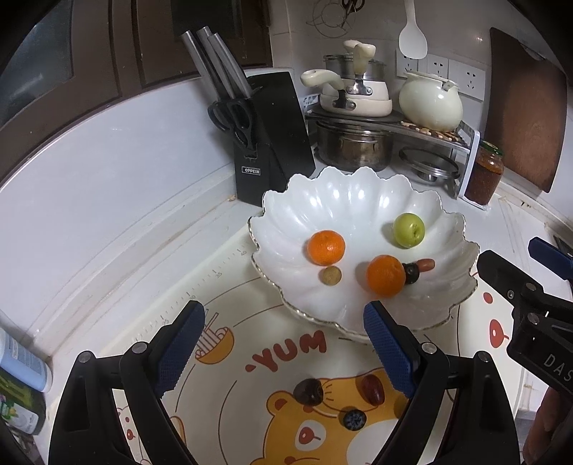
sensor-to-red date at (372, 389) distance	0.155 m
the small tan fruit at (330, 275) farther than the blueberry at (355, 419) by	0.108 m
depth to the white scalloped bowl at (358, 193)	0.342 m
larger camera distance the dark fruit at (308, 392) or the black knife block at (267, 143)	The black knife block
sensor-to-cartoon mat at (287, 347) distance	0.212 m
